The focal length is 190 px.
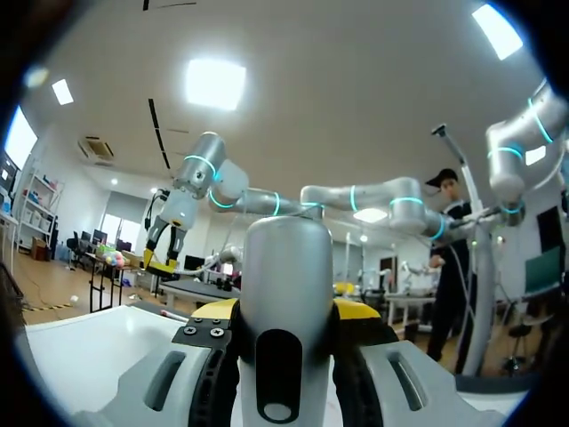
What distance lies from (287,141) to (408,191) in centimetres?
210.4

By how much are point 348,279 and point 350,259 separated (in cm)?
56.1

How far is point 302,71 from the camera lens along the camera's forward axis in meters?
1.36

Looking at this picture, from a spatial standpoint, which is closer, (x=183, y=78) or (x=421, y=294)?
(x=183, y=78)

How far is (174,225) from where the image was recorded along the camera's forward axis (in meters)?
0.39

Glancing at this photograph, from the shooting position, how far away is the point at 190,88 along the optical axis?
4.581ft

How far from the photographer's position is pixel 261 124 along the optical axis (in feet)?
6.84

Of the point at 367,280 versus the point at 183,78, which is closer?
the point at 183,78

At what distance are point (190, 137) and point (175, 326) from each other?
268.1 cm

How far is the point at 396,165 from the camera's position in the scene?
2485 millimetres

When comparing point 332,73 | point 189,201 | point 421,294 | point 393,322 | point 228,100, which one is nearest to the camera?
point 189,201

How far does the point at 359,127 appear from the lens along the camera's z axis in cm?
195.0

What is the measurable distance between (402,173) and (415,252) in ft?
8.85

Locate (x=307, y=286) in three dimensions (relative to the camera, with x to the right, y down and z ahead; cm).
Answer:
(0.8, 3.0, 8.2)

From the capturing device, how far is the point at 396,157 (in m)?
2.29

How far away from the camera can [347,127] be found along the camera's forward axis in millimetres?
1993

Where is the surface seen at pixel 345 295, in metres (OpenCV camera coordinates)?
(1.391, 1.867, 4.246)

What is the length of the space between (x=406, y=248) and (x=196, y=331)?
18.558 ft

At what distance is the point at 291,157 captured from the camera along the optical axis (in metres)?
2.70

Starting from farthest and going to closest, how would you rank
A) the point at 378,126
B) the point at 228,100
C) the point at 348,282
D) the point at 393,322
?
the point at 348,282 > the point at 393,322 > the point at 378,126 > the point at 228,100

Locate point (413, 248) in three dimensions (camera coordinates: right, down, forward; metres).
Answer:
(3.388, 0.774, 4.270)

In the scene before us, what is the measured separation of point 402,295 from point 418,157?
2.48 m

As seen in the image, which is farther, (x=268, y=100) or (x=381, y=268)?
(x=381, y=268)
